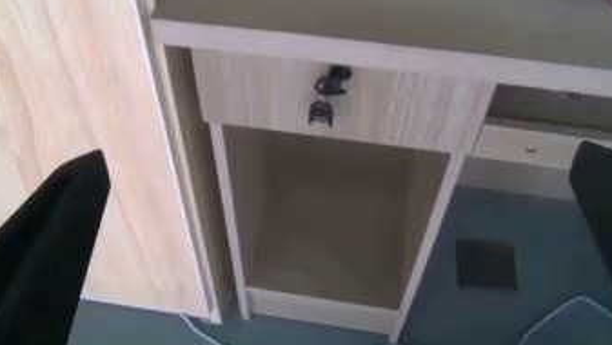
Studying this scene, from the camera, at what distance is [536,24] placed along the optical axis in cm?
59.4

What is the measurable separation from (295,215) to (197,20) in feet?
1.983

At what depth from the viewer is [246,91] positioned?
633 mm

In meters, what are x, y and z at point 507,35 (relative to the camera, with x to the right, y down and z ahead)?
(0.189, -0.130, 0.582)

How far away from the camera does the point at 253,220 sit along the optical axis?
1005 millimetres

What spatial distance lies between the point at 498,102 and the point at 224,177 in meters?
0.342

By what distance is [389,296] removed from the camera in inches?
40.59

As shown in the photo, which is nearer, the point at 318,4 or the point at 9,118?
the point at 318,4

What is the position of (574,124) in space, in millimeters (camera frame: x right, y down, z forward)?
(286, -51, 658)

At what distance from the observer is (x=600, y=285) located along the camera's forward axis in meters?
1.221

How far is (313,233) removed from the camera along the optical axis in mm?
1103

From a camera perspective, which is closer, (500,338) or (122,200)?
(122,200)

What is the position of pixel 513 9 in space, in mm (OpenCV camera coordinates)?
(203, -160, 607)

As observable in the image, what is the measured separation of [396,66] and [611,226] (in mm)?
471

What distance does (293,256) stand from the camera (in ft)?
3.512

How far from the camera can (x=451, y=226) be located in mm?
1292

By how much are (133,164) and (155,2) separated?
0.730ft

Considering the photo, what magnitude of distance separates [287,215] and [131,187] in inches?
16.45

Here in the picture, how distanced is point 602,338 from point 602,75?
30.18 inches

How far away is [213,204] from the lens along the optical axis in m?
0.849

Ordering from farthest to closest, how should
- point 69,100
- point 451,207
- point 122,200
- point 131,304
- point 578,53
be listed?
point 451,207
point 131,304
point 122,200
point 69,100
point 578,53

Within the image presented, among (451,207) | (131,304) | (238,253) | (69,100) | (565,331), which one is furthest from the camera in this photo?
(451,207)

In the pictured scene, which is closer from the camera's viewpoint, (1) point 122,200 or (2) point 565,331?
(1) point 122,200
